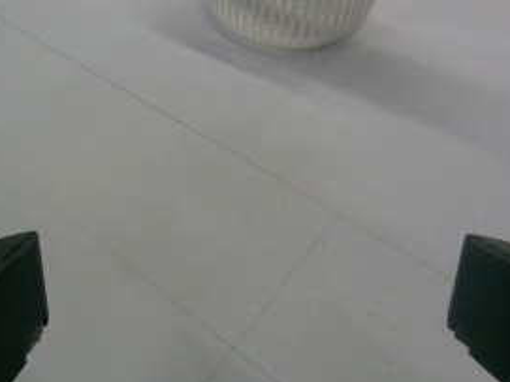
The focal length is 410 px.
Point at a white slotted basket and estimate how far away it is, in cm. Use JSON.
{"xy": [286, 23], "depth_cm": 26.7}
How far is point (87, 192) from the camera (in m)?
0.243
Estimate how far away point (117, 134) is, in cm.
26.4
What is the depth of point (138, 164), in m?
0.250
